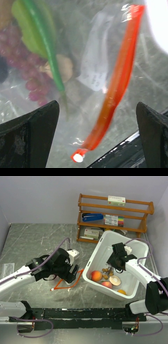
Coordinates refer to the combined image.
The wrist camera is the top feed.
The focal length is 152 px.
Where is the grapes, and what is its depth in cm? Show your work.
Position in the image: (25, 73)
Opposite edges: (3, 30), (46, 94)
Apparent size = √((46 - 3)² + (94 - 30)²) = 77 px
Actual size ≈ 13.8 cm
Distance from the camera = focal length · actual size / apparent size = 152 · 13.8 / 77 = 27.2 cm
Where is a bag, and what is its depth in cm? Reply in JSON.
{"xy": [95, 66], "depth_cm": 29.2}
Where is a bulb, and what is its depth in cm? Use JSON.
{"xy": [66, 68], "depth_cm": 28.9}
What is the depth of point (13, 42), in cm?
27.2
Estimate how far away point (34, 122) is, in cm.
9.5
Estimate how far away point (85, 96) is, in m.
0.304
